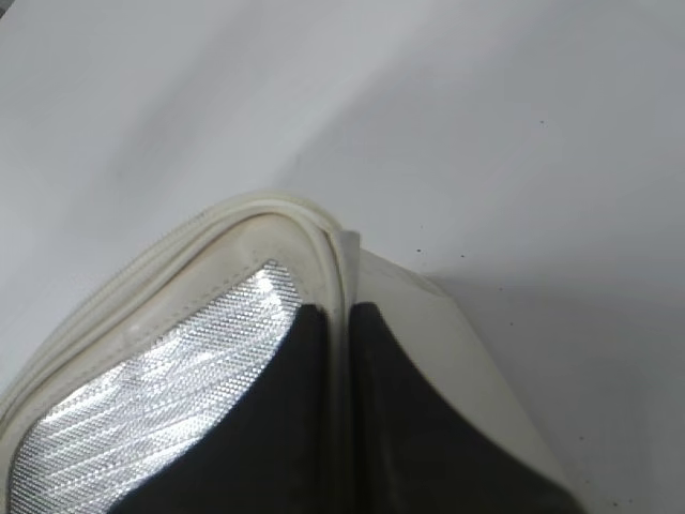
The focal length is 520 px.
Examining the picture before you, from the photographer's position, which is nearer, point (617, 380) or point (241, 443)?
point (241, 443)

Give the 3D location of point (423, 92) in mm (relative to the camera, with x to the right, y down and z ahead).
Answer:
(37, -68, 247)

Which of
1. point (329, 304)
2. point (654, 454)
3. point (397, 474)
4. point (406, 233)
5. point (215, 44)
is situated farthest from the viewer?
point (215, 44)

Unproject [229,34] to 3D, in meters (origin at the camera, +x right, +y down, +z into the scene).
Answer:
(-0.072, -0.126, 0.329)

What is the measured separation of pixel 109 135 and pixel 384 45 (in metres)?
0.213

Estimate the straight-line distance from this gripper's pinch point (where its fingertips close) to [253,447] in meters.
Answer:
0.054

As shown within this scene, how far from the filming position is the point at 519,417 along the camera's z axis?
19.2 cm

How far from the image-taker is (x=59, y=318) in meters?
0.351

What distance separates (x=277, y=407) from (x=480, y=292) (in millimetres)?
149

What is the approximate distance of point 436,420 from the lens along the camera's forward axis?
0.074m

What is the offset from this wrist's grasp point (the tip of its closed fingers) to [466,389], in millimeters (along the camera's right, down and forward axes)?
(47, 32, 79)

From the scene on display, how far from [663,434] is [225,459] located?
162 millimetres

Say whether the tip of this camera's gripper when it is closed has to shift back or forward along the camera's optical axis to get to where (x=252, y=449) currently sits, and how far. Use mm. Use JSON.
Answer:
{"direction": "back", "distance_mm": 53}

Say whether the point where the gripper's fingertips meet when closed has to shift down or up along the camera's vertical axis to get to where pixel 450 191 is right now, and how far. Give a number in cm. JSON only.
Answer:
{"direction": "up", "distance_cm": 4.6}

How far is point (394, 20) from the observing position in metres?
0.265

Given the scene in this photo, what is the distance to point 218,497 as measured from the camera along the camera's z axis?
0.057 m

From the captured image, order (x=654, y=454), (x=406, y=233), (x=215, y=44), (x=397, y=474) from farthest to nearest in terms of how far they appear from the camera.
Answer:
(x=215, y=44) → (x=406, y=233) → (x=654, y=454) → (x=397, y=474)

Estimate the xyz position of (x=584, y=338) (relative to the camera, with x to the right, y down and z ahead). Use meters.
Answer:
(0.086, 0.036, 0.189)

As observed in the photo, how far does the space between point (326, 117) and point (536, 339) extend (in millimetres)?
150

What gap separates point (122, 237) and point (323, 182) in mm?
152

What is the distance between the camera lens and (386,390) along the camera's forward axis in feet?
0.269

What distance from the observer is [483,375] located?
201mm

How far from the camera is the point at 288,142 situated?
0.283 m

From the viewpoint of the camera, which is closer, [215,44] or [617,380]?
[617,380]

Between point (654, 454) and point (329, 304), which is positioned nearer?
point (329, 304)

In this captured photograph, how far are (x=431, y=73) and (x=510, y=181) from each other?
0.068 meters

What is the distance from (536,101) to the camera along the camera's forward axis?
0.717ft
